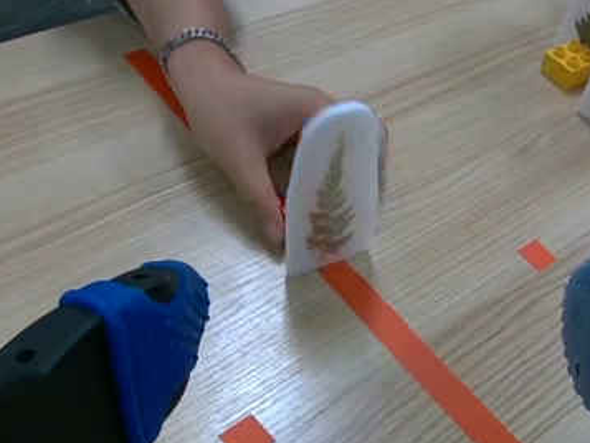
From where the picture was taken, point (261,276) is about 0.388 m away.
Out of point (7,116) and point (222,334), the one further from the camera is point (7,116).
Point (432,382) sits 0.342 m from the camera.
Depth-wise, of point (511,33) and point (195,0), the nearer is point (195,0).
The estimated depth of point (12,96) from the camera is 0.494 m.
